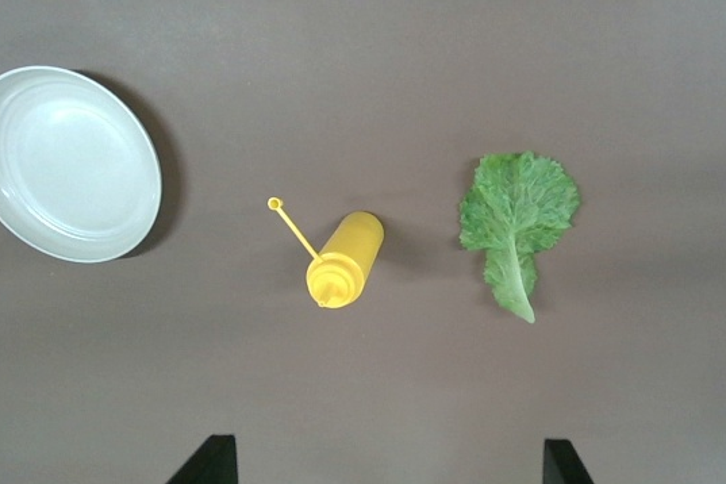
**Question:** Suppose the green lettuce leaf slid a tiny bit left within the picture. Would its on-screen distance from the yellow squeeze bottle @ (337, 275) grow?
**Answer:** no

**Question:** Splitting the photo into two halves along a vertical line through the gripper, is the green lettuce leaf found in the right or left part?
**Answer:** right

